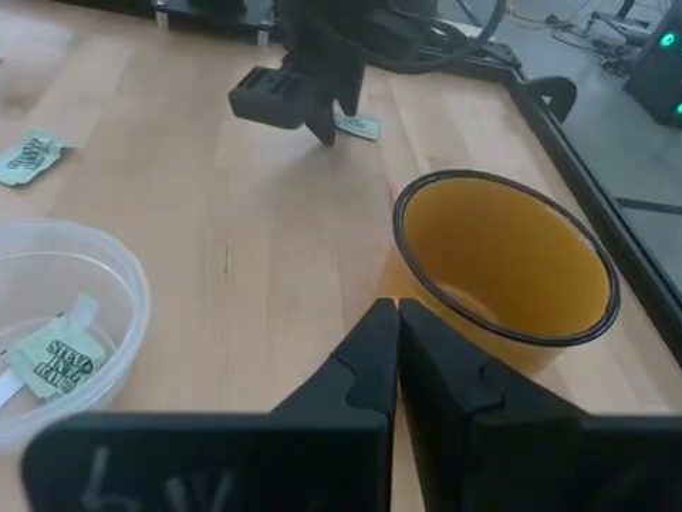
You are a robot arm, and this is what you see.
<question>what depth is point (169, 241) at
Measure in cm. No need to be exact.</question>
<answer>30cm</answer>
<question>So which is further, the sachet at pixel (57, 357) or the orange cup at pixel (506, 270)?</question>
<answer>The orange cup</answer>
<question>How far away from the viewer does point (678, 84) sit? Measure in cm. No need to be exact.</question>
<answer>291cm</answer>
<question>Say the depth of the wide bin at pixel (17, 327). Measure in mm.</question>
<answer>234mm</answer>
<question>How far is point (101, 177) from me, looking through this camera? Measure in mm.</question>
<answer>326mm</answer>
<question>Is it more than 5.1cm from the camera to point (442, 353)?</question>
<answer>Yes</answer>
